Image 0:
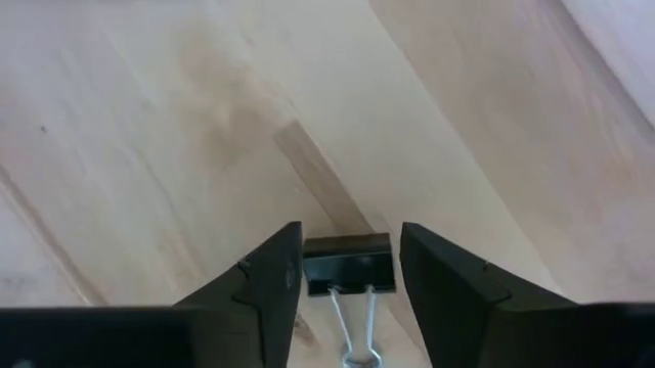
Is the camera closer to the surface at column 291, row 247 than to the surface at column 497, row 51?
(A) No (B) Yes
(B)
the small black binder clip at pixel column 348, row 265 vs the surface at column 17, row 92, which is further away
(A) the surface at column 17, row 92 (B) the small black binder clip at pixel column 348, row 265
(A)
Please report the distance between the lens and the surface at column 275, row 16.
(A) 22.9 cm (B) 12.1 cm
(B)
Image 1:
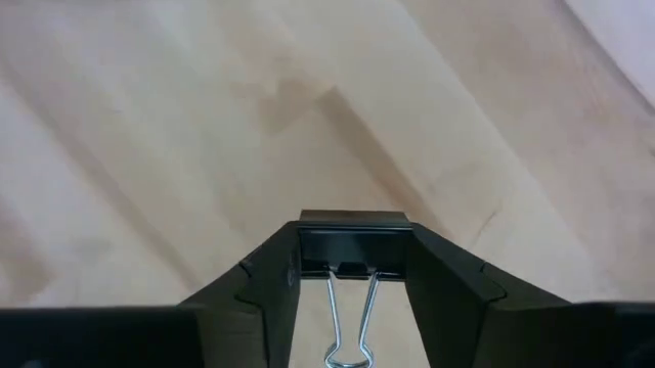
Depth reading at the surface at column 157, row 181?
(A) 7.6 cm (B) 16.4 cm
(B)
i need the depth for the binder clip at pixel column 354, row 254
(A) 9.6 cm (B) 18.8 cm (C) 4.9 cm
(A)
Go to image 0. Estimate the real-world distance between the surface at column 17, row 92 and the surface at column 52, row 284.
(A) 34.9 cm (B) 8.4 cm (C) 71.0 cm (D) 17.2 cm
(B)
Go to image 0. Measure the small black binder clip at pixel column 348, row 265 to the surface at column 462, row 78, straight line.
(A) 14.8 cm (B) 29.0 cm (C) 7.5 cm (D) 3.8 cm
(C)
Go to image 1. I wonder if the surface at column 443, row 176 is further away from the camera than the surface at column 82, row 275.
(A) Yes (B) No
(B)
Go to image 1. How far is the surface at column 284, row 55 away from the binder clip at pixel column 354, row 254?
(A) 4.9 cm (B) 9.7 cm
(B)
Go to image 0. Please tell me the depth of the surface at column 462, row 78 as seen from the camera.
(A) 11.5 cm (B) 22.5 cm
(A)
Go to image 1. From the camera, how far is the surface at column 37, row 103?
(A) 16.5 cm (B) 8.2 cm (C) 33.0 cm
(A)
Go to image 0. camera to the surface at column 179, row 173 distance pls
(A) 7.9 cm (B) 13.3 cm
(B)
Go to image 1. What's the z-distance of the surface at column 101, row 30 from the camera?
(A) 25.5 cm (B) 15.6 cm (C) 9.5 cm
(B)
